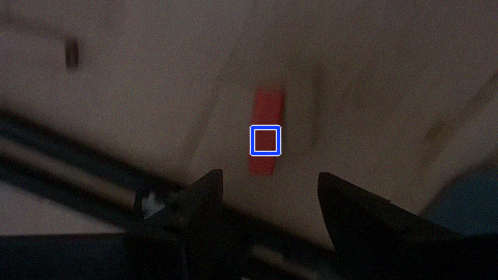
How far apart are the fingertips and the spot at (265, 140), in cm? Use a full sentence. The separation between the fingertips and the spot at (265, 140) measures 10.1 centimeters.
